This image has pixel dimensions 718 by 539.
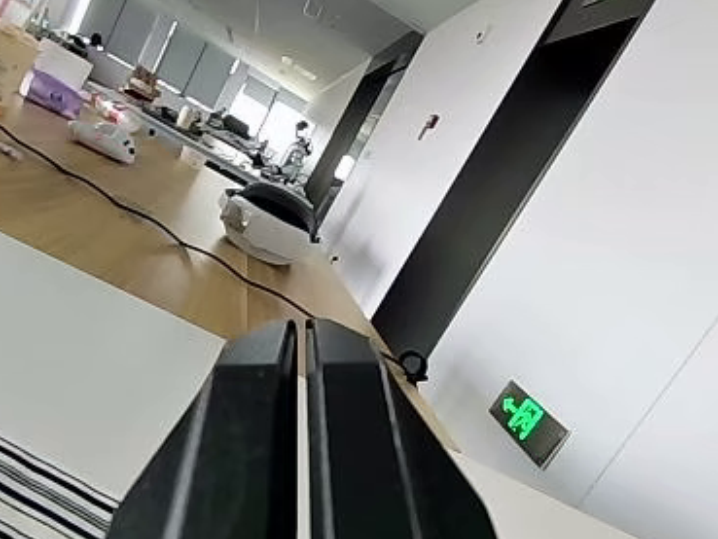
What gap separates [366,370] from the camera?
0.08m

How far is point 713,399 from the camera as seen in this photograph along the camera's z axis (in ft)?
4.10

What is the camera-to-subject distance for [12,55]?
0.88 metres

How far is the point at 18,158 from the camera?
0.69 m

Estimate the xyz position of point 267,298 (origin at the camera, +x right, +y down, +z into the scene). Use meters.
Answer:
(-0.112, 0.036, 0.710)

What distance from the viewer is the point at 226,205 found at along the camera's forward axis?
917 mm

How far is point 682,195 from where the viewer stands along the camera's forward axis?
63.03 inches

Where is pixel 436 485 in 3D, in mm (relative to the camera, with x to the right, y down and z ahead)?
(8, 24, 64)

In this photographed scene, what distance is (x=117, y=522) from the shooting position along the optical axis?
61mm

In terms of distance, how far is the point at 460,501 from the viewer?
6.3 centimetres

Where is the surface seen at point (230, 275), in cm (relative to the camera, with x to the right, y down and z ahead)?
(-15.8, 0.7, 71.4)

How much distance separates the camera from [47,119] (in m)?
1.04
